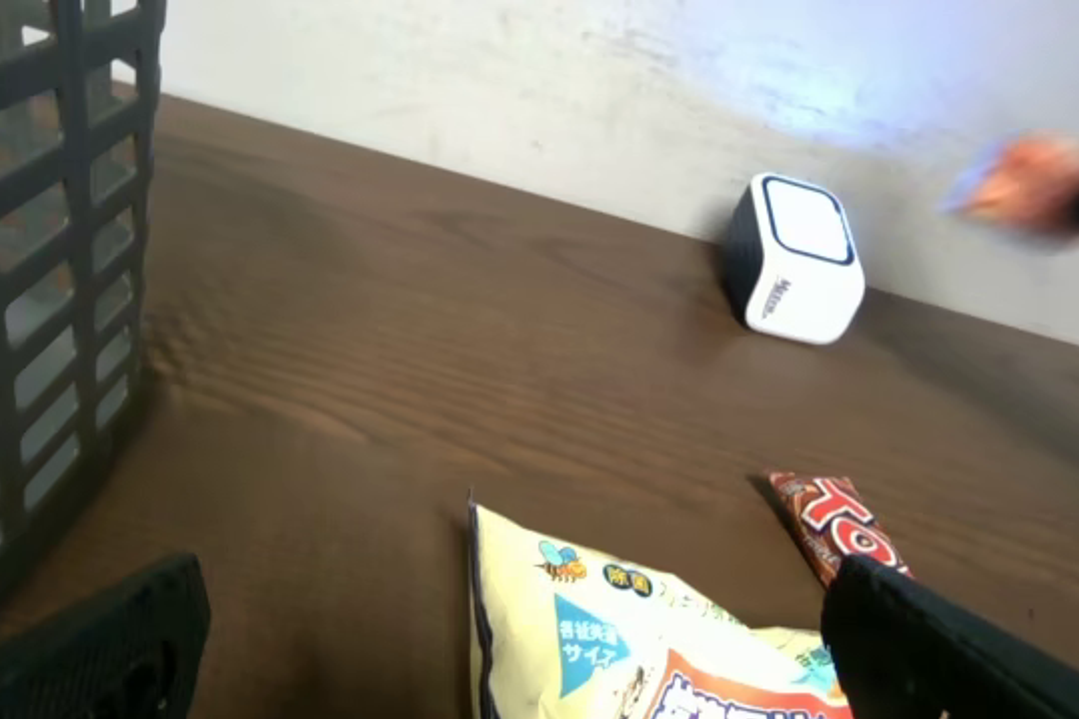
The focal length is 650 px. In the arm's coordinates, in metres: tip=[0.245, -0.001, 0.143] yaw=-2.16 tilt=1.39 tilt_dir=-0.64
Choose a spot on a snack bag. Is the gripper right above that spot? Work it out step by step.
Snack bag: pixel (601, 641)
Spot straight below the gripper: below the picture
Gap right in the picture ≈ 0.056 m
Gap up in the picture ≈ 0.052 m
Picture right, in the arm's axes = (cos(yaw), sin(yaw)) = (cos(-2.16), sin(-2.16)) = (-0.556, -0.831)
Picture up, in the arm's axes = (-sin(yaw), cos(yaw)) = (0.831, -0.556)
Move = gap right × picture right + gap up × picture up = 0.056 × (-0.556, -0.831) + 0.052 × (0.831, -0.556) = (0.012, -0.075) m
Goal = tip + move = (0.245, -0.001) + (0.012, -0.075) = (0.257, -0.076) m
Distance to move = √(0.012² + (-0.075)²) = 0.076 m
Lined up (within 0.02 m)? 0.076 ≥ 0.02, so no
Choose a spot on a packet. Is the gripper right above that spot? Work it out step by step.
Packet: pixel (837, 531)
Spot straight below the gripper: below the picture
Gap right in the picture ≈ 0.205 m
Gap up in the picture ≈ 0.151 m
Picture right, in the arm's axes = (cos(yaw), sin(yaw)) = (cos(-2.16), sin(-2.16)) = (-0.556, -0.831)
Picture up, in the arm's axes = (-sin(yaw), cos(yaw)) = (0.831, -0.556)
Move = gap right × picture right + gap up × picture up = 0.205 × (-0.556, -0.831) + 0.151 × (0.831, -0.556) = (0.012, -0.254) m
Goal = tip + move = (0.245, -0.001) + (0.012, -0.254) = (0.257, -0.255) m
Distance to move = √(0.012² + (-0.254)²) = 0.254 m
Lined up (within 0.02 m)? 0.254 ≥ 0.02, so no
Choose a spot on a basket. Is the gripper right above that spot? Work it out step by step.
Basket: pixel (11, 81)
Spot straight below the gripper: below the picture
Gap right in the picture ≈ -0.109 m
Gap up in the picture ≈ 0.078 m
Picture right, in the arm's axes = (cos(yaw), sin(yaw)) = (cos(-2.16), sin(-2.16)) = (-0.556, -0.831)
Picture up, in the arm's axes = (-sin(yaw), cos(yaw)) = (0.831, -0.556)
Move = gap right × picture right + gap up × picture up = -0.109 × (-0.556, -0.831) + 0.078 × (0.831, -0.556) = (0.125, 0.047) m
Goal = tip + move = (0.245, -0.001) + (0.125, 0.047) = (0.370, 0.046) m
Distance to move = √(0.125² + 0.047²) = 0.134 m
Lined up (within 0.02 m)? 0.134 ≥ 0.02, so no
